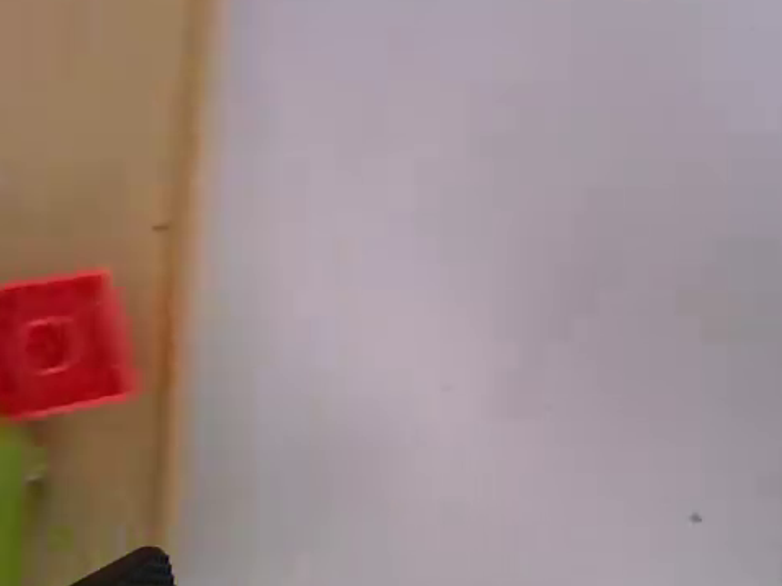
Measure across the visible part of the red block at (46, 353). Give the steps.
Real size ~ 3.1 cm
Opposite edges: (35, 280), (55, 411)
Size in the image = sqrt((55 - 35)**2 + (411 - 280)**2) = 133 px
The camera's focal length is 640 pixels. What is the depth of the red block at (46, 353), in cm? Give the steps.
Distance = focal length * real size / size in the image = 640 * 3.1 / 133 = 14.9 cm
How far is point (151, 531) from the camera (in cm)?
17.5
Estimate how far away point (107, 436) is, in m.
0.171
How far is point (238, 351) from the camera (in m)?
0.188
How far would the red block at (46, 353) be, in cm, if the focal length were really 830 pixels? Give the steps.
Distance = focal length * real size / size in the image = 830 * 3.1 / 133 = 19.3 cm
